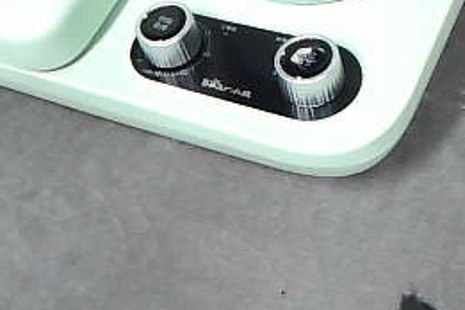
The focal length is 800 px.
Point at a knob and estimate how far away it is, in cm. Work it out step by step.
Pixel: (168, 34)
Endpoints: (155, 7), (183, 64)
Size in the image = √((183 − 155)² + (64 − 7)²) = 64 px
Real size ≈ 3.7 cm
Depth = focal length × real size ÷ size in the image = 800 × 3.7 ÷ 64 = 46.2 cm
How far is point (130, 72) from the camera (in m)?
0.452
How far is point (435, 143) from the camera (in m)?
0.440
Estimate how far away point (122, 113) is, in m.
0.456
